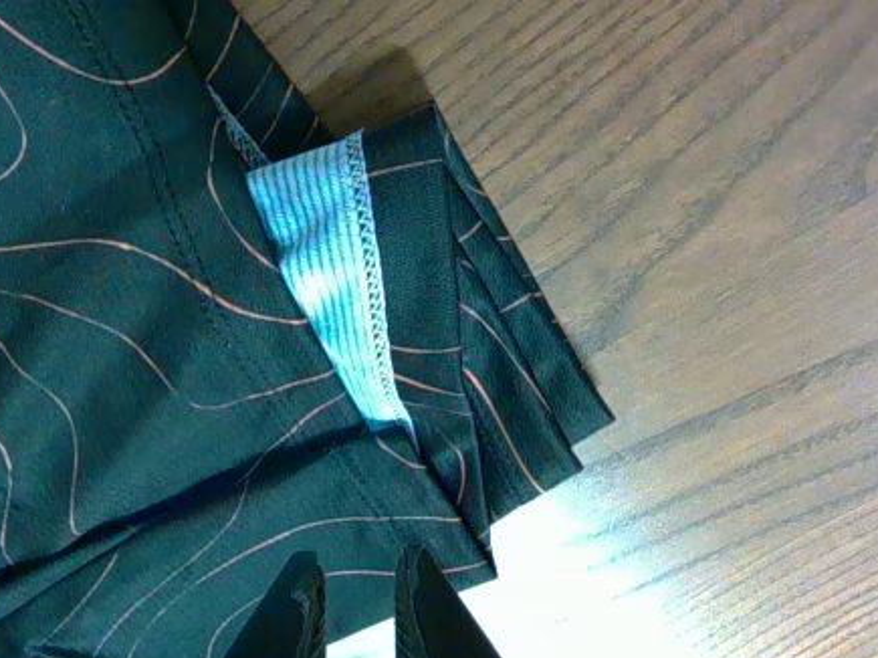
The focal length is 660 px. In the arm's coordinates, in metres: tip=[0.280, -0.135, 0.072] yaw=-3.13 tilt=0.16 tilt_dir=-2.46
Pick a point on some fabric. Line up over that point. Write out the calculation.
Fabric: at (45, 436)
Spot straight below the gripper: (317, 388)
Gap right in the image ≈ -0.071 m
Gap up in the image ≈ -0.010 m
Image right, in the arm's axes = (cos(yaw), sin(yaw)) = (cos(-3.13), sin(-3.13)) = (-1.000, -0.012)
Image up, in the arm's axes = (-sin(yaw), cos(yaw)) = (0.012, -1.000)
Move = gap right · image right + gap up · image up = -0.071 · (-1.000, -0.012) + (-0.010) · (0.012, -1.000) = (0.071, 0.011) m
New position = tip + move = (0.280, -0.135) + (0.071, 0.011) = (0.351, -0.124) m
Distance to move = √(0.071² + 0.011²) = 0.072 m
Lined up before moving (within 0.02 m)? 0.072 ≥ 0.02, so no
